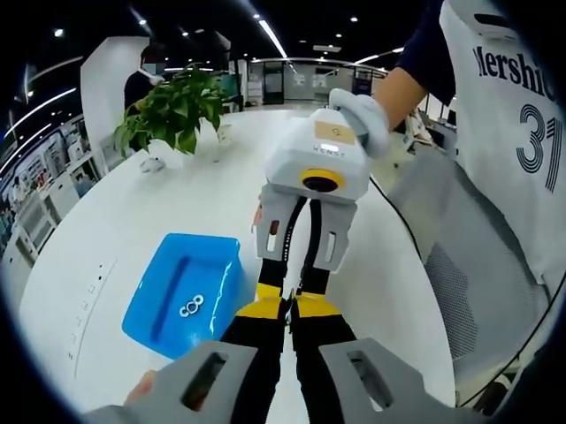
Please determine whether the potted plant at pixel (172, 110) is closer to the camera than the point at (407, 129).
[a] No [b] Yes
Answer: b
